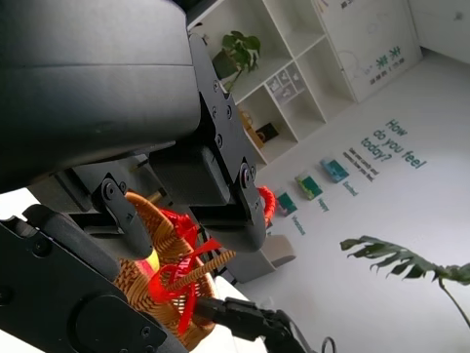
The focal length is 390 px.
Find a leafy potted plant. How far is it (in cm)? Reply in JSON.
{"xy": [240, 53], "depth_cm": 351.9}
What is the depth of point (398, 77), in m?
3.63
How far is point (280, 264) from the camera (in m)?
3.10
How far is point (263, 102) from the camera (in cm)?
390.1
